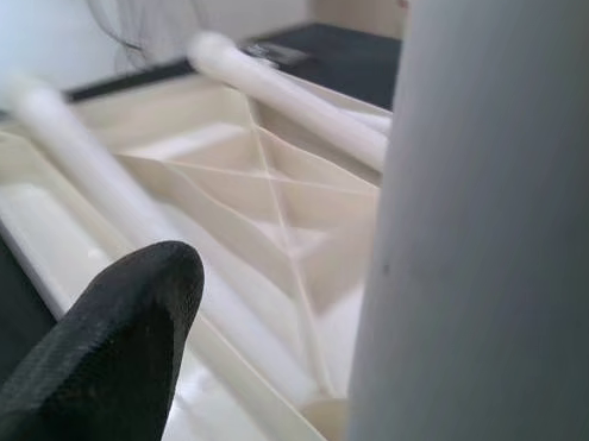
Prompt: please estimate depth for the surface at <118, 391>
Response: 6.8 cm

Prompt: I'd like to know which is nearer the camera: the surface at <230, 144> or the surface at <544, 161>.
Response: the surface at <544, 161>

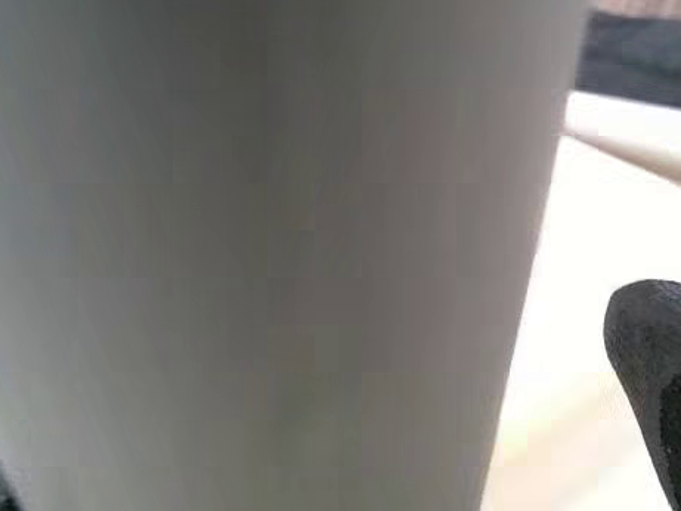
Prompt: please estimate depth for the surface at <340, 123>
Response: 4.3 cm

Prompt: I'd like to know which is nearer the camera: the surface at <668, 129> or the surface at <251, 18>.
Response: the surface at <251, 18>

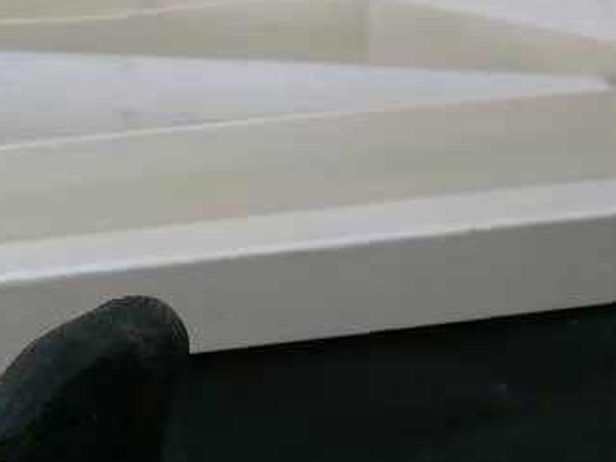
Prompt: please estimate depth for the surface at <72, 290>
Response: 18.2 cm

Prompt: I'd like to know which is nearer the camera: the surface at <546, 341> or the surface at <484, 33>.
Response: the surface at <546, 341>

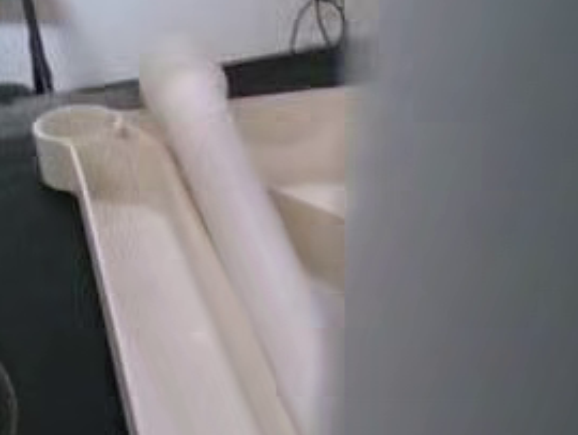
Prompt: please estimate depth for the surface at <251, 211>
Response: 42.4 cm

Prompt: I'd like to know which is nearer the camera: the surface at <123, 204> or the surface at <150, 367>.
Response: the surface at <150, 367>

